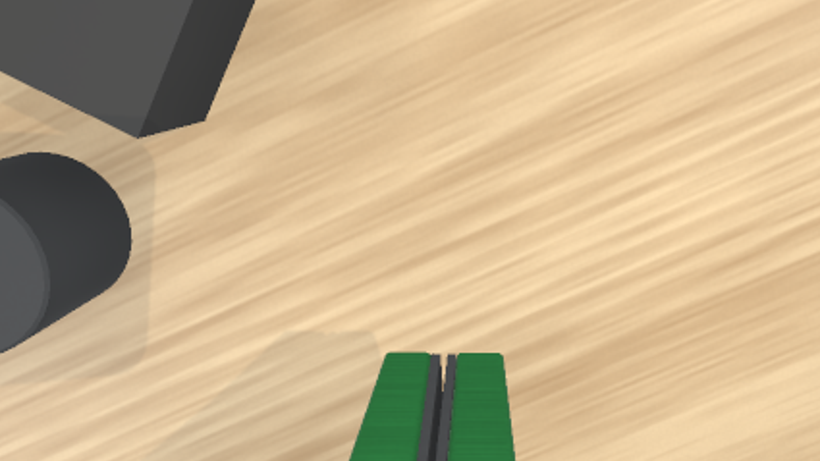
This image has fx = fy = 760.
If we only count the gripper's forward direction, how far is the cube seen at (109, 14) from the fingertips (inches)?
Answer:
around 1.3in
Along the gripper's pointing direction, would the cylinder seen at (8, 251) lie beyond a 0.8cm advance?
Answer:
yes
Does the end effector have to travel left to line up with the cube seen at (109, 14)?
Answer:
yes
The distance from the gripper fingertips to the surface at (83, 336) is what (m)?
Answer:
around 0.087m
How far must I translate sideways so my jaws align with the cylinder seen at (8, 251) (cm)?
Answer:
left: 6.9cm
